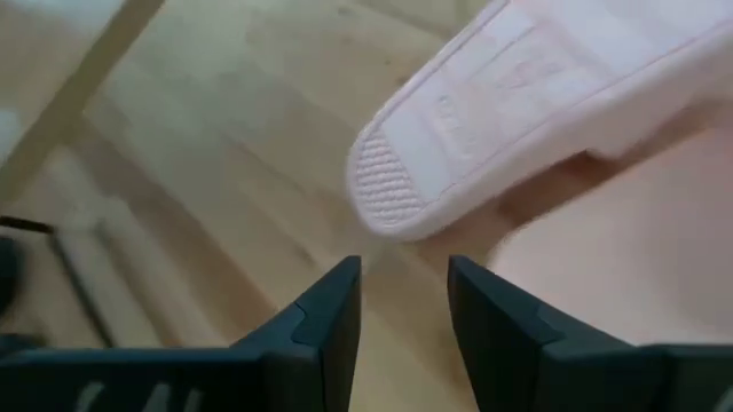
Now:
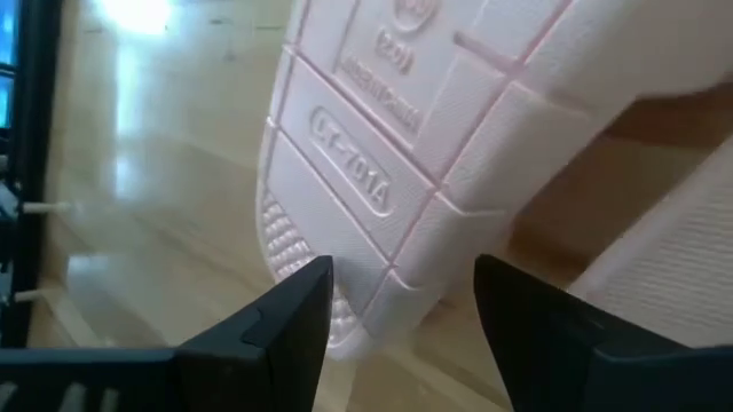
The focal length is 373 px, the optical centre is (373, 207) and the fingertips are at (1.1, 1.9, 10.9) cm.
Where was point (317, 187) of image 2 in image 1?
[428, 135]
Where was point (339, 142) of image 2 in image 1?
[449, 118]
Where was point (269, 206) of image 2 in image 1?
[374, 139]
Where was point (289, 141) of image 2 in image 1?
[413, 106]
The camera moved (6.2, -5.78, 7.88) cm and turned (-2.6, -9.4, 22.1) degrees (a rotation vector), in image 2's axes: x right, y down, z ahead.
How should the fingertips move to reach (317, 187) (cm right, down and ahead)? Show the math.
In image 1: (428, 135)
Lens distortion: small
With the camera's turn undone = (428, 135) rotated by (2.6, 9.4, -22.1) degrees = (456, 87)
Disparity in x = 456 − 317 = 139 px
Pixels from centre = 456 − 373 = 83 px
Depth = (focal length × move right − pixels from centre × move ahead) / disparity = (373 × 6.2 − 83 × 7.88) / 139 = (2312.6 − 654.04) / 139 = 1658.56 / 139 = 11.9 cm
Right of the camera = (x − centre x) × depth / focal length = (317 − 373) × 11.9 / 373 = -1.8 cm
Down from the camera = (y − centre y) × depth / focal length = (187 − 207) × 11.9 / 373 = -0.6 cm
Offset = (right, down, depth) − fingertips = (-1.8, -0.6, 11.9) − (1.1, 1.9, 10.9) = (-2.9, -2.5, 1.0) cm
Between the fingers? no
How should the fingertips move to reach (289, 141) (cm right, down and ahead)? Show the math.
In image 1: (413, 106)
Lens distortion: small
With the camera's turn undone = (413, 106) rotated by (2.6, 9.4, -22.1) degrees = (430, 66)
Disparity in x = 430 − 289 = 141 px
Pixels from centre = 430 − 373 = 57 px
Depth = (focal length × move right − pixels from centre × move ahead) / disparity = (373 × 6.2 − 57 × 7.88) / 141 = (2312.6 − 449.16) / 141 = 1863.44 / 141 = 13.2 cm
Right of the camera = (x − centre x) × depth / focal length = (289 − 373) × 13.2 / 373 = -3.0 cm
Down from the camera = (y − centre y) × depth / focal length = (141 − 207) × 13.2 / 373 = -2.3 cm
Offset = (right, down, depth) − fingertips = (-3.0, -2.3, 13.2) − (1.1, 1.9, 10.9) = (-4.1, -4.2, 2.3) cm
Between the fingers? no
